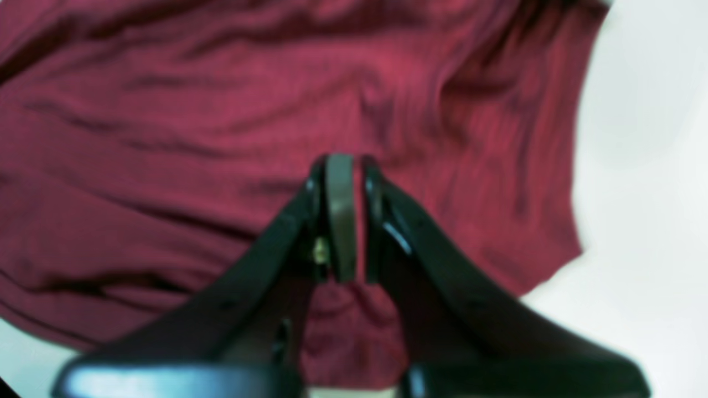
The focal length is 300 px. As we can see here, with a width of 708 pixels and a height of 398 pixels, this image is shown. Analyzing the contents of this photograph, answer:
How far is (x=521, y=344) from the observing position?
0.048 metres

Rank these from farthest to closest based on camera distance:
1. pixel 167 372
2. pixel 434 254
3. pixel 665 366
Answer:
pixel 665 366, pixel 434 254, pixel 167 372

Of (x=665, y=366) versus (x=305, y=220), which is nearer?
(x=305, y=220)

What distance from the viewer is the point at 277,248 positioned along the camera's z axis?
0.073 m

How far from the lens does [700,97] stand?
159 millimetres

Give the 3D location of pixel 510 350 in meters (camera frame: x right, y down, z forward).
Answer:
(0.024, 0.023, 0.046)

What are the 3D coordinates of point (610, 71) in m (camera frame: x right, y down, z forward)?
(0.145, -0.072, 0.169)

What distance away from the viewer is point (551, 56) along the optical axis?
165 millimetres

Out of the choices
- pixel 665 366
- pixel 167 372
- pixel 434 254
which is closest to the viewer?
pixel 167 372

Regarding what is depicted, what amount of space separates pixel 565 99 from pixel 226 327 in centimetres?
19.1

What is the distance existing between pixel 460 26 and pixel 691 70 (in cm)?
13.2

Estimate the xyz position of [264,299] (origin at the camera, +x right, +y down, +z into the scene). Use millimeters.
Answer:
(-18, 20, 61)

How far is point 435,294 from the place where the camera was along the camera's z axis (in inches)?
2.43

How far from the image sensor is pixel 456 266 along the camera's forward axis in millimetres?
66

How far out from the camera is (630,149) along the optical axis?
15.5 cm

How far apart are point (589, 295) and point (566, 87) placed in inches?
4.26

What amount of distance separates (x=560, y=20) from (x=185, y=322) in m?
0.221

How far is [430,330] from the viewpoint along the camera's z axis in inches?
2.60

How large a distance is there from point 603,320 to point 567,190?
6.2 cm

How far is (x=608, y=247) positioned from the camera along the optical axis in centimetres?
14.2

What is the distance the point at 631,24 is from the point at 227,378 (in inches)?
10.28

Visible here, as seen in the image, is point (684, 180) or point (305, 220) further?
point (684, 180)
